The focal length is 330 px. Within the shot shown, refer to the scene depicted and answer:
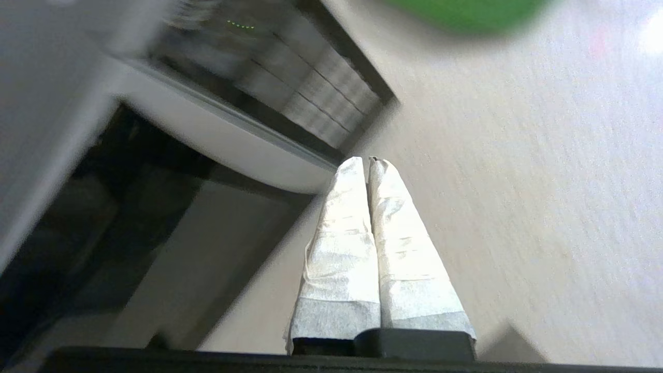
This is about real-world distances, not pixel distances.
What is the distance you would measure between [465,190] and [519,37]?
16.7cm

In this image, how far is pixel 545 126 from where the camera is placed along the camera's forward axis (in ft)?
1.027

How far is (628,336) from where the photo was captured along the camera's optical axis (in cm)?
26.3

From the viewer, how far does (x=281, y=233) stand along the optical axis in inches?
15.90

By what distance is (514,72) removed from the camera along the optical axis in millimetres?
334

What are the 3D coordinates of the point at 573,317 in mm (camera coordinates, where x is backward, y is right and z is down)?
(-280, 204, 110)

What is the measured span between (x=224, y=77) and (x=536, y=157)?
0.929 feet

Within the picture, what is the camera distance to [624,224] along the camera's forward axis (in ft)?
0.906

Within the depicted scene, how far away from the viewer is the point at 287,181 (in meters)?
0.282

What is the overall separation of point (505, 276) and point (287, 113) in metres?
0.244

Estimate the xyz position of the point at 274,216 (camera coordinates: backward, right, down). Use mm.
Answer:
(-366, -63, 31)

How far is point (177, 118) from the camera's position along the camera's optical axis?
19.0cm

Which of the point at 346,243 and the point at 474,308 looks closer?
the point at 346,243

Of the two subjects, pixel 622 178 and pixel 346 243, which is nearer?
pixel 346 243

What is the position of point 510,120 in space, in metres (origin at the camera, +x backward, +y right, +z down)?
(-0.328, 0.176, -0.067)

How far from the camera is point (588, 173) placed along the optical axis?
0.960 feet

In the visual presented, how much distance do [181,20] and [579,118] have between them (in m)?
0.332

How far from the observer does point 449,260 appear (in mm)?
328

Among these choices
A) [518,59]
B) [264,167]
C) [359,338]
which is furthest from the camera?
[518,59]

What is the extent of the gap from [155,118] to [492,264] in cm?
30.1

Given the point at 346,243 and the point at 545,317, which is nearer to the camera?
the point at 346,243

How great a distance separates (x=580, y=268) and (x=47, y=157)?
0.389m

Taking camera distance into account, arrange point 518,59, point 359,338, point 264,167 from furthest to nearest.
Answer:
point 518,59
point 264,167
point 359,338
